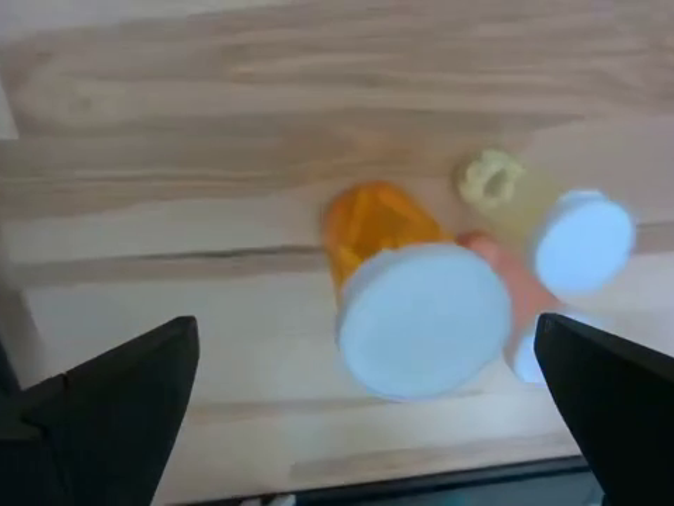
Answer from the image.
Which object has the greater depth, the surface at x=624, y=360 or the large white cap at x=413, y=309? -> The large white cap at x=413, y=309.
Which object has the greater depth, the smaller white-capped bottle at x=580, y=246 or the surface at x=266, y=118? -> The surface at x=266, y=118.
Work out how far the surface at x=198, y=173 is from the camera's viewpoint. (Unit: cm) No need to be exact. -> 15 centimeters.
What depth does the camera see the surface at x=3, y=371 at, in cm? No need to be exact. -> 17 centimeters.
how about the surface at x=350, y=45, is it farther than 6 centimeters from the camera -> Yep.
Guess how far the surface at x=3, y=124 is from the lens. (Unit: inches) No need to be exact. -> 5 inches.
